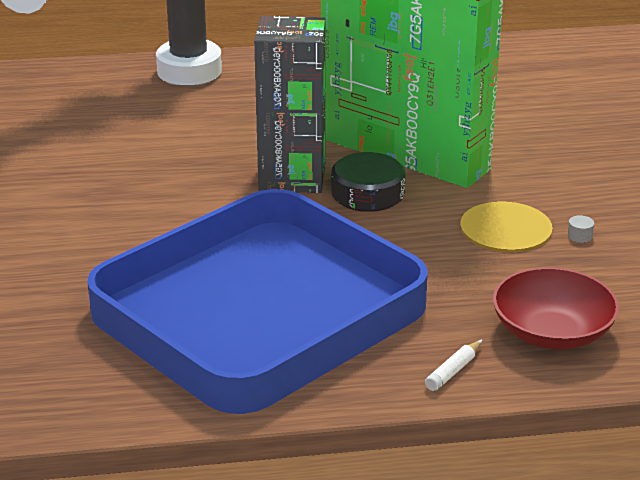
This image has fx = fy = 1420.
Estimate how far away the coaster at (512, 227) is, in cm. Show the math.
Physical span ≈ 10.1 cm
Opposite edges: (460, 227), (551, 227)
Apparent span = 551 - 460 = 91 px
Distance from the camera = focal length · physical span / apparent span = 1420 · 10.1 / 91 = 157.6 cm
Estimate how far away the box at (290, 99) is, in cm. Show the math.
Physical span ≈ 19.8 cm
Opposite edges: (290, 17), (290, 190)
Apparent span = 190 - 17 = 173 px
Distance from the camera = focal length · physical span / apparent span = 1420 · 19.8 / 173 = 162.5 cm
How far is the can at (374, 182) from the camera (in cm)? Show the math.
Physical span ≈ 8.3 cm
Opposite edges: (331, 182), (404, 182)
Apparent span = 404 - 331 = 73 px
Distance from the camera = focal length · physical span / apparent span = 1420 · 8.3 / 73 = 161.5 cm
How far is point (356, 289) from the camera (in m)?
1.47
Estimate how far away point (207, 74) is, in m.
1.88
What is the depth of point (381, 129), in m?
1.69
